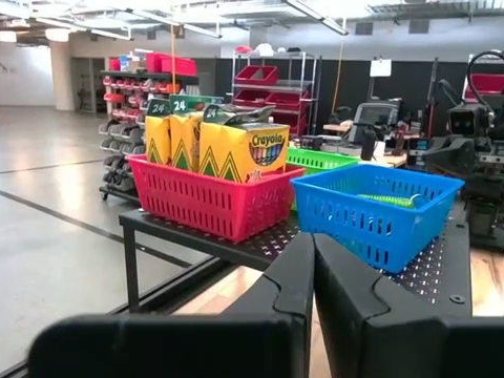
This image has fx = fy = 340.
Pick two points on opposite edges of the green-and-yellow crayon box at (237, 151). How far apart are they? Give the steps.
Actual span ~ 8.3 cm
Opposite edges: (199, 151), (286, 153)
Apparent span = sqrt((286 - 199)**2 + (153 - 151)**2) = 87 px
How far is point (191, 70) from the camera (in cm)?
294.6
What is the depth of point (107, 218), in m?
2.888
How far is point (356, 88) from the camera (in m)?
4.592
